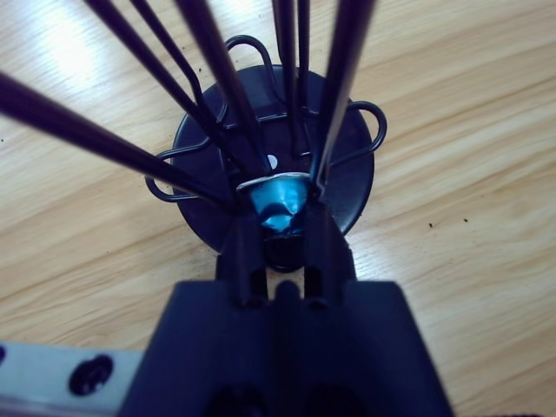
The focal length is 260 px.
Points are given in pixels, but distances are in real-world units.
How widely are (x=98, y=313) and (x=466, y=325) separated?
20.4 cm

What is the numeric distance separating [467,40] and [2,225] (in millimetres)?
303

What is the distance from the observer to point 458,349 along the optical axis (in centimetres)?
13.7

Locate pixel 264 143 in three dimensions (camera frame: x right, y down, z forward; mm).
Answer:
(-11, -42, 140)

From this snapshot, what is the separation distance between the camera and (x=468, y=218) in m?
0.142

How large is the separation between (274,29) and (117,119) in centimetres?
10.9

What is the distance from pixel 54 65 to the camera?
159 millimetres

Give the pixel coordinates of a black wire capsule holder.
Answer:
(343,175)

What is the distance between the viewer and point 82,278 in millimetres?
149

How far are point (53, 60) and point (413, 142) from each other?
9.02 inches

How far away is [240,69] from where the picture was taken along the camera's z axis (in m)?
0.155

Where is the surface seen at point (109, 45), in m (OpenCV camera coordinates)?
(-0.110, -0.110, 0.158)

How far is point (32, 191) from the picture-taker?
15.4cm

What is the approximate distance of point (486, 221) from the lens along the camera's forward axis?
141mm

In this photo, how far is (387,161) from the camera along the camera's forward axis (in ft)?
0.479

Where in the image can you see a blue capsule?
[275, 201]
